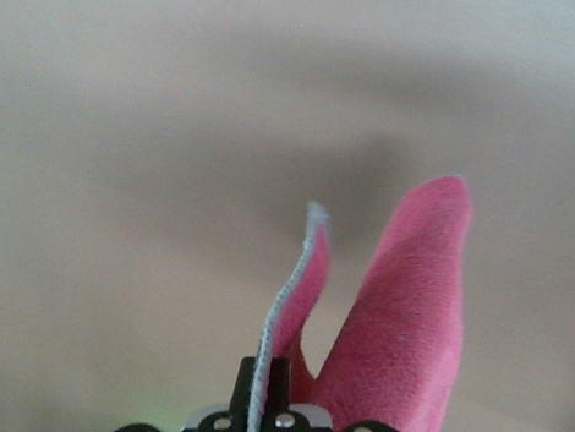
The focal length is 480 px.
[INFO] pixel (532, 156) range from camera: 40 centimetres.
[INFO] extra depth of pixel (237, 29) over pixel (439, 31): 6 centimetres.
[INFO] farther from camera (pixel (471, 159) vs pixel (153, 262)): Pixel (153, 262).
